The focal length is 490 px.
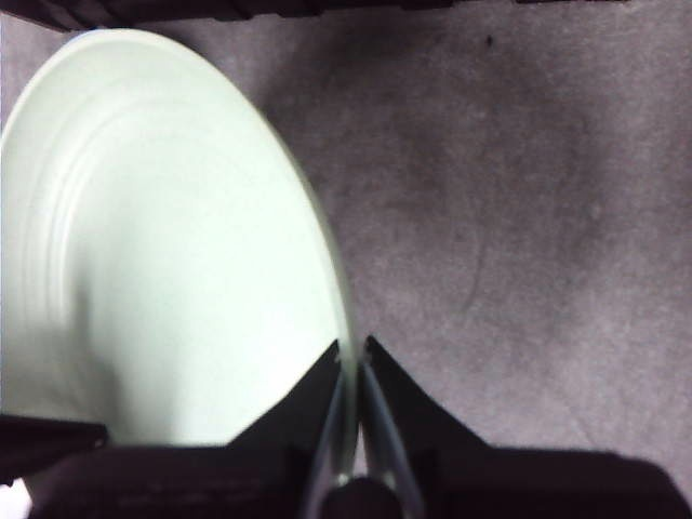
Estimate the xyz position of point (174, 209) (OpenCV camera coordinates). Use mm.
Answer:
(-64, -18, 175)

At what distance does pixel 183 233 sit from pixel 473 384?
0.140 m

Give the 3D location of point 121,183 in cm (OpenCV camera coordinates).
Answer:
(-8.9, -2.9, 18.7)

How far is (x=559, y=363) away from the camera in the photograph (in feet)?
0.659

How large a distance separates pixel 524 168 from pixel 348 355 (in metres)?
0.131

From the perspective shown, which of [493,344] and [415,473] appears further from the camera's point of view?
[493,344]

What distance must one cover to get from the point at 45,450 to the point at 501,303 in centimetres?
19.8

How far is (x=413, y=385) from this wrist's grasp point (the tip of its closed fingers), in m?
0.033

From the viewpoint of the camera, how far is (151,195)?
18.0cm

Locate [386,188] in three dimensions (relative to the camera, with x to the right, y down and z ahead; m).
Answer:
(0.016, -0.034, 0.239)

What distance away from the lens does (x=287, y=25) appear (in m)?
0.268

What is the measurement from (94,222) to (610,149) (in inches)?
8.12

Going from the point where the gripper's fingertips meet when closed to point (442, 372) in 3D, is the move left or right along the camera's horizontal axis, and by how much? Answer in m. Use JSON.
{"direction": "right", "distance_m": 0.041}

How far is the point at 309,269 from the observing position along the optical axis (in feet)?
0.449

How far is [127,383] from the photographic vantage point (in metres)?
0.199

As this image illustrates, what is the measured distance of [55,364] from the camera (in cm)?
21.7

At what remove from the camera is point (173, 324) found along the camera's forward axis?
0.594ft

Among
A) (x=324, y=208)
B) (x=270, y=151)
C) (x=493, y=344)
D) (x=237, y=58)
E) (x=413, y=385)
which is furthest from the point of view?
(x=237, y=58)

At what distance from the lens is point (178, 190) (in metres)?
0.172

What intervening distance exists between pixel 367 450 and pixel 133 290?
0.126 meters

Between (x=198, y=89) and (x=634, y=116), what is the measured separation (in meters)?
0.157

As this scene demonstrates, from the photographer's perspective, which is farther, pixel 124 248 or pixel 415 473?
pixel 124 248

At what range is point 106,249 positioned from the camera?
7.82 inches

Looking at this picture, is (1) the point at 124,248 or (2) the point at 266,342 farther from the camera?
(1) the point at 124,248

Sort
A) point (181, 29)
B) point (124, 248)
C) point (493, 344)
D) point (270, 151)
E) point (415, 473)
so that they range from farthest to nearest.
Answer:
point (181, 29), point (493, 344), point (124, 248), point (270, 151), point (415, 473)

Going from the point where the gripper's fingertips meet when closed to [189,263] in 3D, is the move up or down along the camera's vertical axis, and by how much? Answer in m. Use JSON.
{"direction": "up", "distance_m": 0.024}

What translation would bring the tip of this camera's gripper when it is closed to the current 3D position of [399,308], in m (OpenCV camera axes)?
(0.022, -0.001, 0.104)
